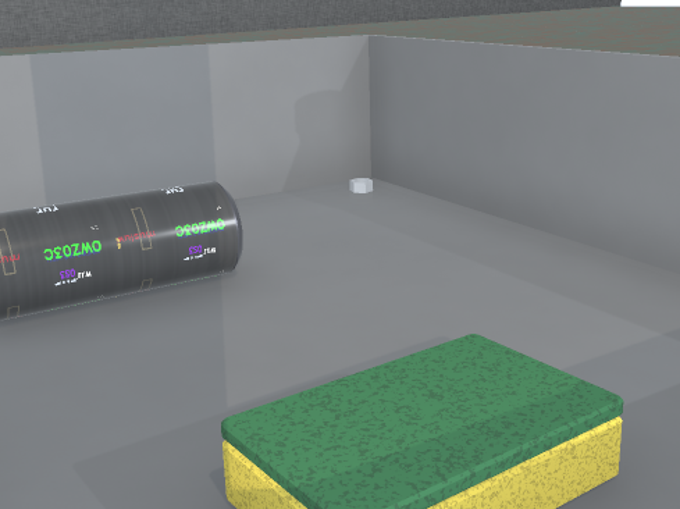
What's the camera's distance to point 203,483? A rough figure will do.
Around 0.29 m
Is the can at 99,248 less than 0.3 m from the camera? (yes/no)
No
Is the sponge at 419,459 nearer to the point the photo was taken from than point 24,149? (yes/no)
Yes
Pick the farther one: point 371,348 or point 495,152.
Point 495,152
